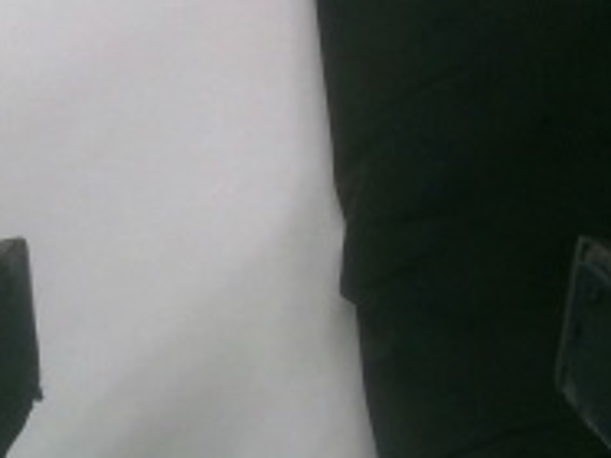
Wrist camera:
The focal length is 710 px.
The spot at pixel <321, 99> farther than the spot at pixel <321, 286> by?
approximately 1.3 in
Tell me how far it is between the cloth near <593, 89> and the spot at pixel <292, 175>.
approximately 3.5 in
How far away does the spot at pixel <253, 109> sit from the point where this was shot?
approximately 8.1 in
